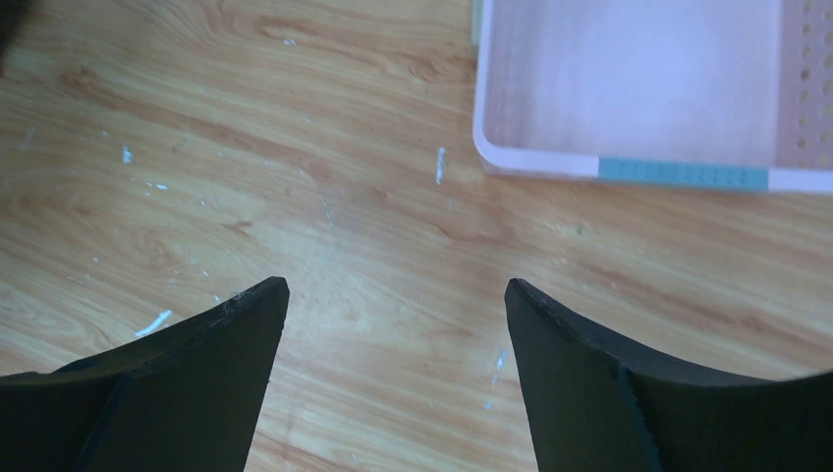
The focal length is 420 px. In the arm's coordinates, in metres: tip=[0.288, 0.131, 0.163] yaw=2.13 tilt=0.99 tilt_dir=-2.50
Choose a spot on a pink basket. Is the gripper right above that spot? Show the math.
Pink basket: at (669, 92)
Where the gripper would land: (429, 287)
Error right in the picture ~ 0.167 m
Error up in the picture ~ 0.133 m
Picture right, in the arm's axes = (cos(yaw), sin(yaw)) = (cos(2.13), sin(2.13)) = (-0.531, 0.848)
Picture up, in the arm's axes = (-sin(yaw), cos(yaw)) = (-0.848, -0.531)
Move = error right * picture right + error up * picture up = 0.167 * (-0.531, 0.848) + 0.133 * (-0.848, -0.531) = (-0.201, 0.071) m
Target = tip + move = (0.288, 0.131) + (-0.201, 0.071) = (0.087, 0.202) m
Length of the move = sqrt((-0.201)**2 + 0.071**2) = 0.213 m
Lined up (within 0.02 m)? 0.213 >= 0.02, so no
